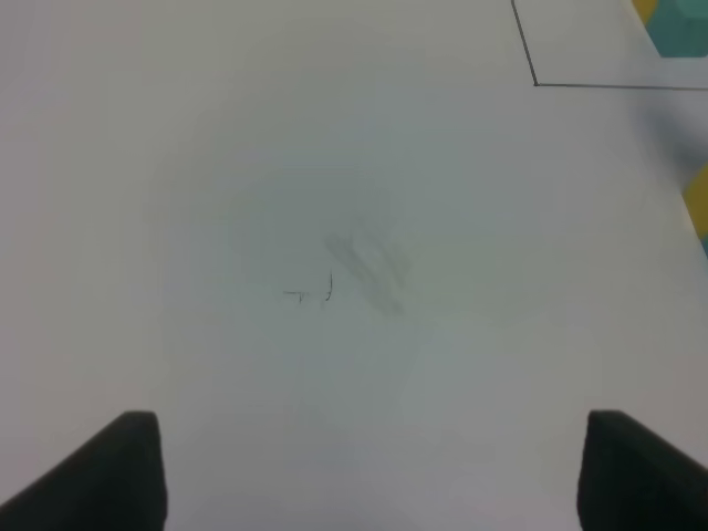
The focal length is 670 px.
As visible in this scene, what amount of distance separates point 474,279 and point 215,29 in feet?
0.887

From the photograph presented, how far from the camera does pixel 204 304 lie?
372 mm

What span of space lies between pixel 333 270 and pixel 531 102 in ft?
0.669

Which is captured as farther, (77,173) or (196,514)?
(77,173)

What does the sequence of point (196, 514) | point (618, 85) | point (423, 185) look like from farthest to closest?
1. point (618, 85)
2. point (423, 185)
3. point (196, 514)

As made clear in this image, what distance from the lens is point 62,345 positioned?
353 millimetres

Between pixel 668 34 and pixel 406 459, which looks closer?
pixel 406 459

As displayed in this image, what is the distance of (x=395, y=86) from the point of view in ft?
1.572

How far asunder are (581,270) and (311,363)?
173mm

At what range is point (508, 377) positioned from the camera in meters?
0.362

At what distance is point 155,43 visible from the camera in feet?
1.586

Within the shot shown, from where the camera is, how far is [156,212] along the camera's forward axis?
1.322ft

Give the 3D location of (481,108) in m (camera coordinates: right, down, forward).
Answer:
(0.090, -0.107, 0.474)

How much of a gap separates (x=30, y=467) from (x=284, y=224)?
0.184 meters

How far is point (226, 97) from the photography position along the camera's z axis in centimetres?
46.0

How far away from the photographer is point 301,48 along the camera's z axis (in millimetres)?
494

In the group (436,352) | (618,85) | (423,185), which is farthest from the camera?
(618,85)

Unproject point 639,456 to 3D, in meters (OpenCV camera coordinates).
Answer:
(0.043, 0.029, 0.101)

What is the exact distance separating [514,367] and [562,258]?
8.3cm

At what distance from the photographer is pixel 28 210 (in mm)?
397

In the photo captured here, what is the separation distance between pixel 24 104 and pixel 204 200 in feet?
0.468

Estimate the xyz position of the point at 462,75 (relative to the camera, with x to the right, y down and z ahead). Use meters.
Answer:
(0.080, -0.135, 0.491)

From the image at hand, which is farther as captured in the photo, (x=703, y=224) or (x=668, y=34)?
(x=668, y=34)
